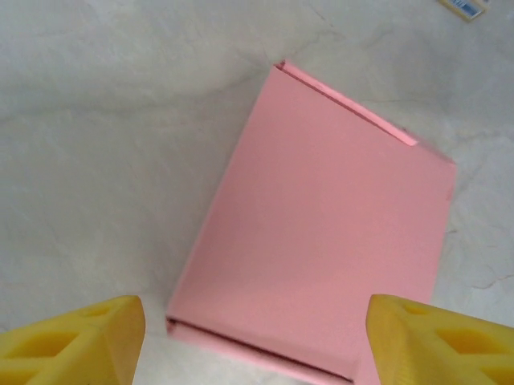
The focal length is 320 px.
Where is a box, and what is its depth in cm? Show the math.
Location: (327, 214)
Endpoints: (271, 367), (378, 116)
Size in the image = sqrt((378 - 271)^2 + (367 - 116)^2) = 273 px
True size ≈ 15.3 cm
Distance = focal length * true size / size in the image = 320 * 15.3 / 273 = 17.9 cm
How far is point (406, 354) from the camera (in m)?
0.07
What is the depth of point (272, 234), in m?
0.16
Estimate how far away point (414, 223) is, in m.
0.19
